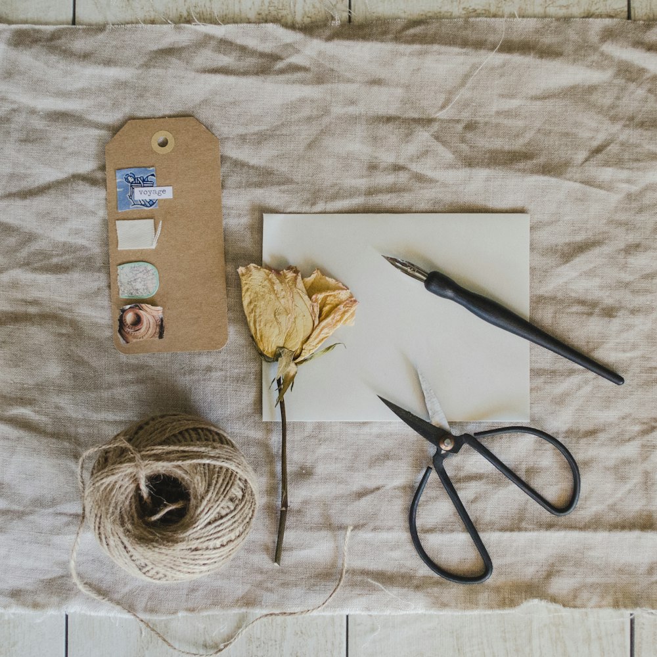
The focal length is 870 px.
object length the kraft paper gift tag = 13cm
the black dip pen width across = 1cm
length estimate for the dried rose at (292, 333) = 16cm
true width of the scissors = 9cm
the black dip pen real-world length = 15cm
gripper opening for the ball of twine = 9cm
